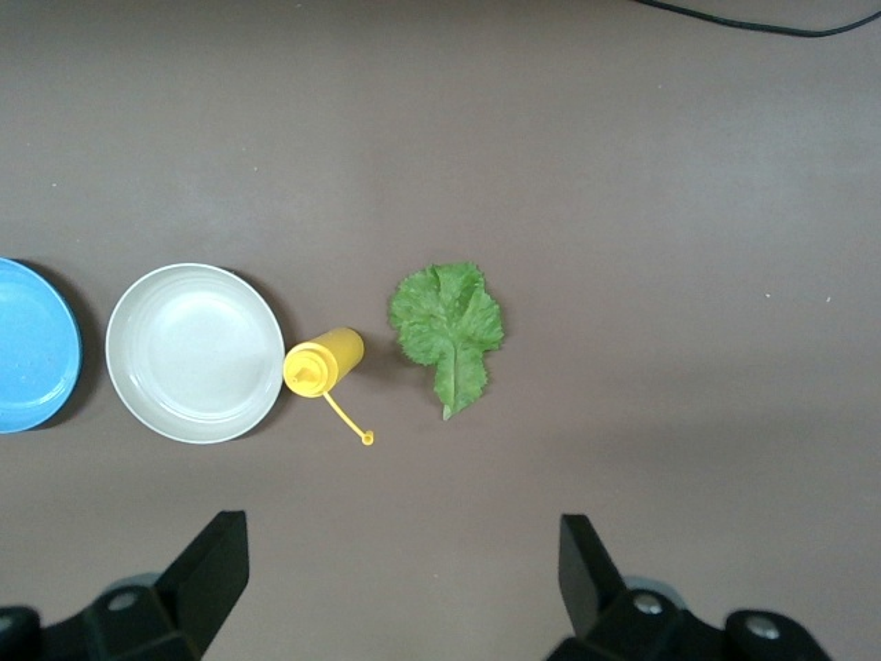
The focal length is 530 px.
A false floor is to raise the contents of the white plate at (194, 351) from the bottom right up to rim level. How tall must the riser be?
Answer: 0.019 m
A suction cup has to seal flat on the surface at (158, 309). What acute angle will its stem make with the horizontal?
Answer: 75°
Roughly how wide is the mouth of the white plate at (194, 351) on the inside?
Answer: 0.185 m
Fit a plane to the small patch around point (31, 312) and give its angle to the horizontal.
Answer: 3°
